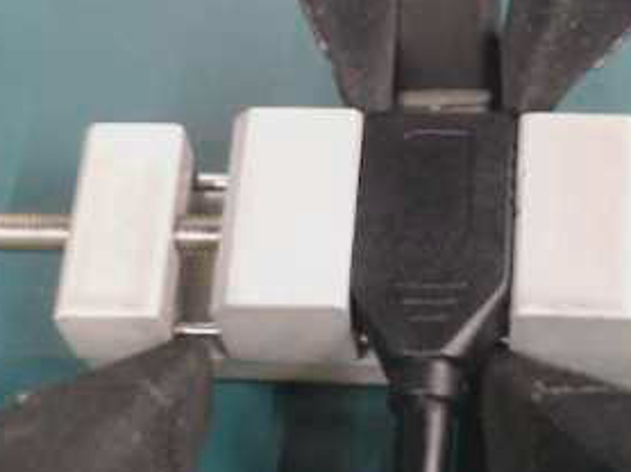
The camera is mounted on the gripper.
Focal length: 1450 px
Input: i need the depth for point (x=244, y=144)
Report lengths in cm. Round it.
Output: Approx. 16 centimetres
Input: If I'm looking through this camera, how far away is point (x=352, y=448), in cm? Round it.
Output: Approx. 17 centimetres
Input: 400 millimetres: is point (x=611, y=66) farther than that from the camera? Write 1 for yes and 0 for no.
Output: 0
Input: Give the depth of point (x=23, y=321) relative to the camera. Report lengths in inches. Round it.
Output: Approx. 7 inches
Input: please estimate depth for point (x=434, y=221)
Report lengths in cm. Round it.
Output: Approx. 16 centimetres
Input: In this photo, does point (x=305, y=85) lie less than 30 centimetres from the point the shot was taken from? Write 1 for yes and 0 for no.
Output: 1
